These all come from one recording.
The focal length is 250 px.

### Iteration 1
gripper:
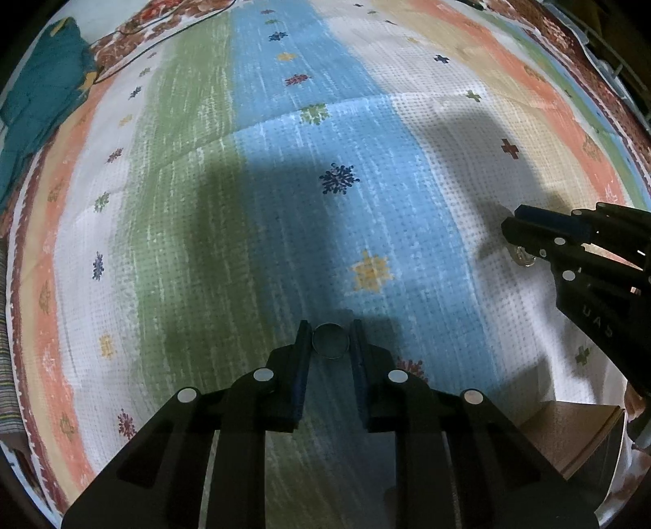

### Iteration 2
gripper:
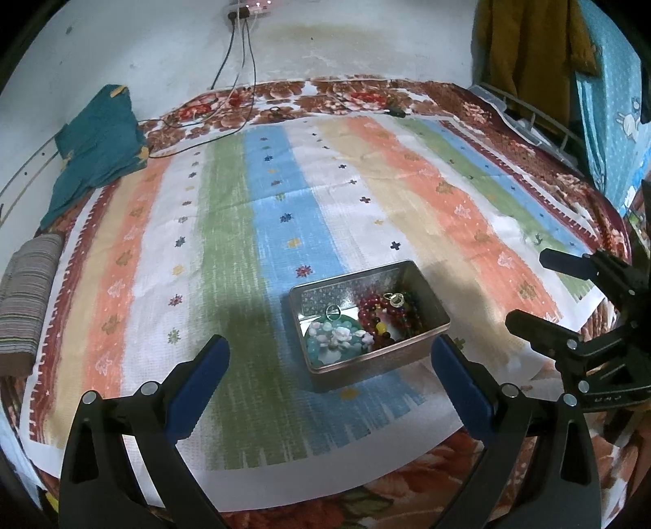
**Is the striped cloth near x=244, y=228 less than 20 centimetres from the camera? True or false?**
False.

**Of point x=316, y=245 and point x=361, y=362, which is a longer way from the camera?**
Point x=316, y=245.

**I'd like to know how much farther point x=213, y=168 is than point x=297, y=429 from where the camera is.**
31.0 centimetres.

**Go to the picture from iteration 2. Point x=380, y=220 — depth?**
40.4 centimetres.

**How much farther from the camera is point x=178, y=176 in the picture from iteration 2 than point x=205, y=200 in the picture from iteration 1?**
35.8 centimetres.

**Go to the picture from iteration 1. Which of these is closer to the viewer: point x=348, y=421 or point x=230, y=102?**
Point x=348, y=421.

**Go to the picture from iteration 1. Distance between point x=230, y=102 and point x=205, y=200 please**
9.6 centimetres.

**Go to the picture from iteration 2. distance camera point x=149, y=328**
26.5 centimetres.

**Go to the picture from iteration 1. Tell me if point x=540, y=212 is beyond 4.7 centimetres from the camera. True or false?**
True.

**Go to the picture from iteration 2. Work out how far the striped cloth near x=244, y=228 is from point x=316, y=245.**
12.5 centimetres.

